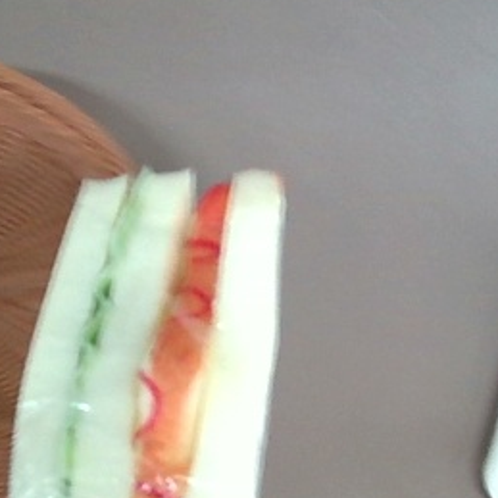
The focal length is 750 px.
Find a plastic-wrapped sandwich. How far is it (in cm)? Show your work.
Position in the image: (139, 425)
Edge pixels: (14, 451), (258, 482)
Size in pixels = √((258 − 14)² + (482 − 451)²) = 246 px
Physical size ≈ 4.5 cm
Depth = focal length × physical size / size in pixels = 750 × 4.5 / 246 = 13.7 cm
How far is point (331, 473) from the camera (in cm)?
54.1
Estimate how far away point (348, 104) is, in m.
0.470
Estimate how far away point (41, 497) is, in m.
0.129
